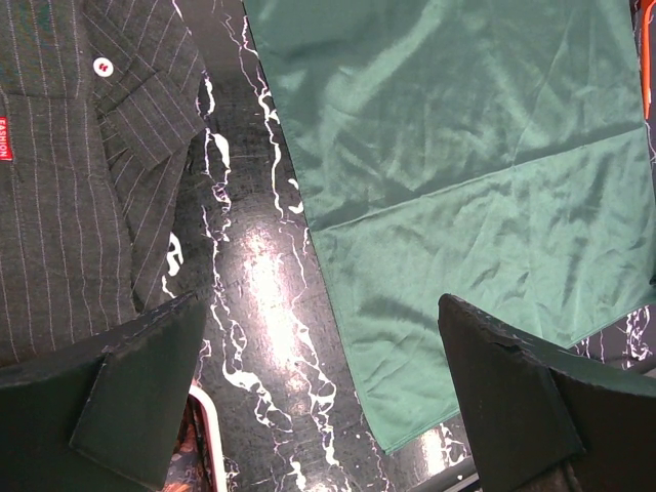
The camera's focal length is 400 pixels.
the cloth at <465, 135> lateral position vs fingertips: right: 14 cm
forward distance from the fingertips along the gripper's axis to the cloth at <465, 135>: 27 cm
